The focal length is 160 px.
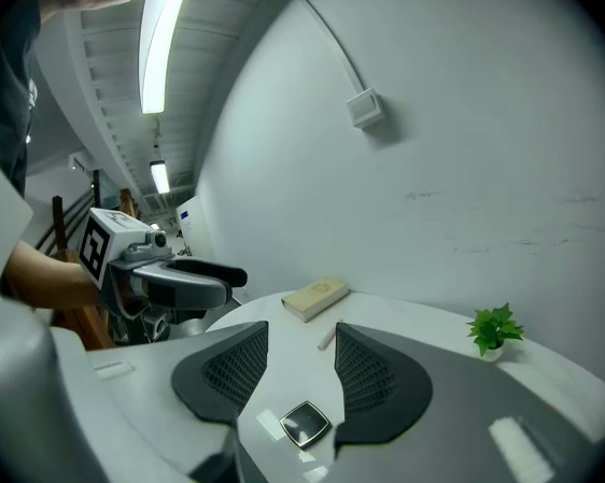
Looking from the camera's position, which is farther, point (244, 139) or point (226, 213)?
point (226, 213)

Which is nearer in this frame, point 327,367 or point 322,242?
point 327,367

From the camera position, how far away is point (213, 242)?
8.622 feet

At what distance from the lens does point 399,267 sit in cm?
45.2

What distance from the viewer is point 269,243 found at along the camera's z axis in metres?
1.036

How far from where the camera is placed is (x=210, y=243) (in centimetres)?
293.0

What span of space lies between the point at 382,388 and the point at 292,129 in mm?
793

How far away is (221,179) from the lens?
146.4 cm

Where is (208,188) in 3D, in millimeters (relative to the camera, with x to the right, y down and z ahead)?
(-1277, -728, 1992)

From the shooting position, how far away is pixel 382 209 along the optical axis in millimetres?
452

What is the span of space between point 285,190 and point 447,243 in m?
0.668

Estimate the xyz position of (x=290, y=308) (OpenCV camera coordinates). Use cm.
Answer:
(-4.5, 24.3, 56.5)

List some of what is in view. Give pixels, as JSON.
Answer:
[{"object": "compact", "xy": [304, 422]}]

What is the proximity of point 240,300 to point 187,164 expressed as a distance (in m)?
2.614

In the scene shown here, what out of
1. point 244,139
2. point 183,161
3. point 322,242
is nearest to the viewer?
point 322,242

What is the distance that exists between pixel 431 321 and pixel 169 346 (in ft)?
1.677

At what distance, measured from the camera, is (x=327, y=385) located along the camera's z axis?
254 millimetres

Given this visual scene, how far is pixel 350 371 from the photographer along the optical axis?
3.46 inches
